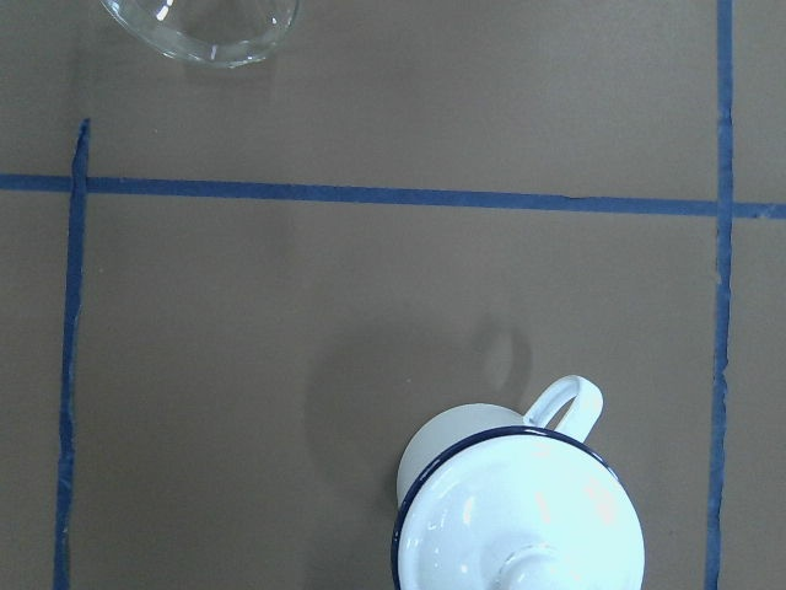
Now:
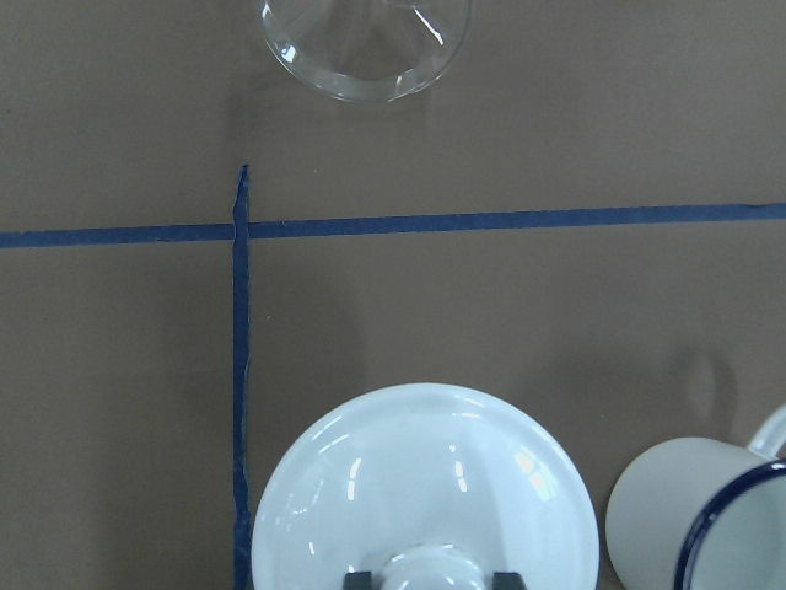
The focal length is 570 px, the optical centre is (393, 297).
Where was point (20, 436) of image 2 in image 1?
out of view
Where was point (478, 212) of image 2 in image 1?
[311, 184]
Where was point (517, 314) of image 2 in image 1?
[340, 283]
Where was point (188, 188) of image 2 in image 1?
[28, 137]
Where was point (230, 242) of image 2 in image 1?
[67, 195]
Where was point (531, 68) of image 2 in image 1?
[373, 47]
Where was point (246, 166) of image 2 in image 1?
[87, 120]
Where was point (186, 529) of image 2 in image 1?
[12, 463]
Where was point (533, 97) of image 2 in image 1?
[373, 77]
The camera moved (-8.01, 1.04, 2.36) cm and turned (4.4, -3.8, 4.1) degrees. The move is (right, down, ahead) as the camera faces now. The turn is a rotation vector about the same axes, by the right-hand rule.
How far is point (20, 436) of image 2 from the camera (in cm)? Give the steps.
In image 1: out of view, so can't triangulate
Estimated depth ≈ 32.8 cm
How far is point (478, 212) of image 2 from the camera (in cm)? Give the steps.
In image 1: (311, 184)
Lens distortion: small
Corrected for the turn = (311, 184) rotated by (-4.4, 3.8, -4.1) degrees = (344, 234)
Disparity in x = 344 - 478 = -134 px
Pixels from centre = 344 - 393 = -49 px
Depth = (focal length × move right - pixels from centre × move ahead) / disparity = (570 × (-8.01) - (-49) × 2.36) / (-134) = (-4565.7 - (-115.64)) / (-134) = -4450.06 / (-134) = 33.2 cm
